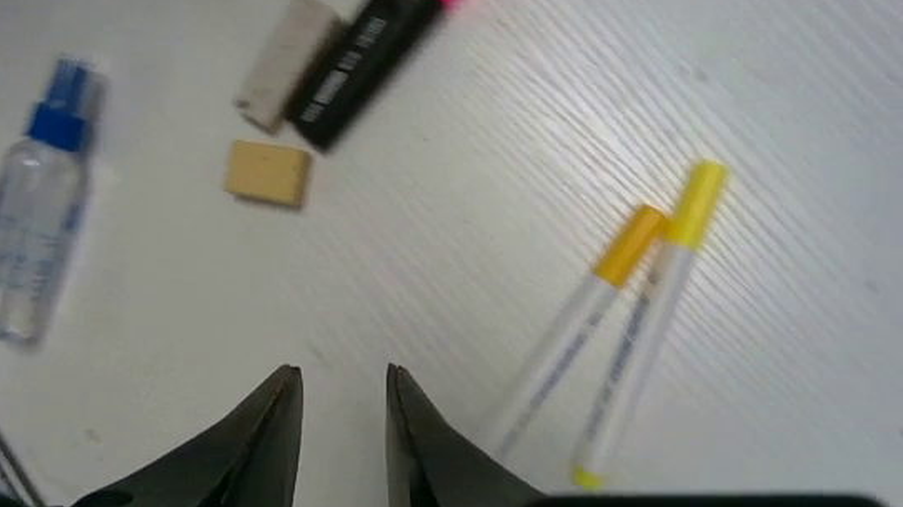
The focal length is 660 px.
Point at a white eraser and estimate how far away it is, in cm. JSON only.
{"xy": [287, 59], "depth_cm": 26.5}
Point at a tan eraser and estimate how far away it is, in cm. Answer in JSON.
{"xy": [269, 174], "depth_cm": 26.5}
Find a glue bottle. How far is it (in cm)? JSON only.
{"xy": [29, 222], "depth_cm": 28.9}
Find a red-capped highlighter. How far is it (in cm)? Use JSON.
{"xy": [387, 15], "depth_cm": 24.9}
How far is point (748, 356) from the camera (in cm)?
22.5
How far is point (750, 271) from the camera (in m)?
0.23
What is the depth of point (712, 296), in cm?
22.9
